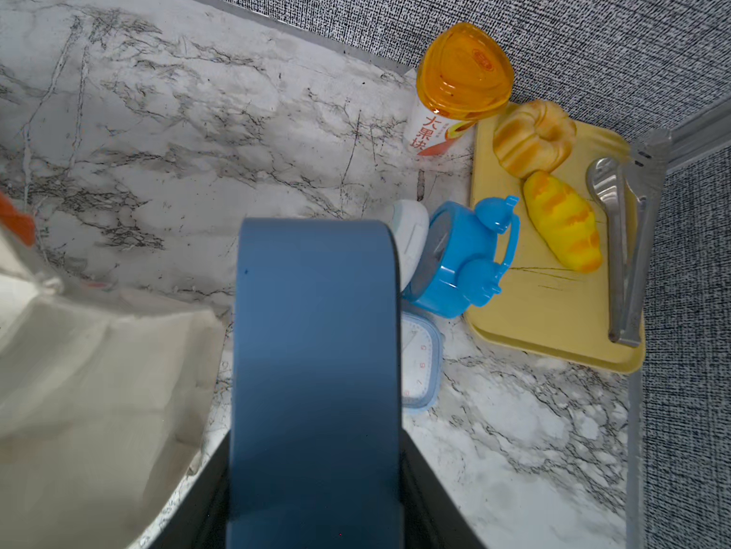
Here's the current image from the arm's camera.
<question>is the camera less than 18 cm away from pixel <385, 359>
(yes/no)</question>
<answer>Yes</answer>
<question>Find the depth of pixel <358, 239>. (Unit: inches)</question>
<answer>Its depth is about 3.2 in.</answer>
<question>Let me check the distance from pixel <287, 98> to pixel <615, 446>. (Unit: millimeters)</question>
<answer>553 mm</answer>
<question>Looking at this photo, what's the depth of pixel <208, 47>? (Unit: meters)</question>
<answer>Around 0.402 m.</answer>
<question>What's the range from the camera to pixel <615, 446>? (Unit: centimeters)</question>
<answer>Its depth is about 40.7 cm.</answer>
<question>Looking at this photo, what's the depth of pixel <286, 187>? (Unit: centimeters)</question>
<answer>38.0 cm, roughly.</answer>
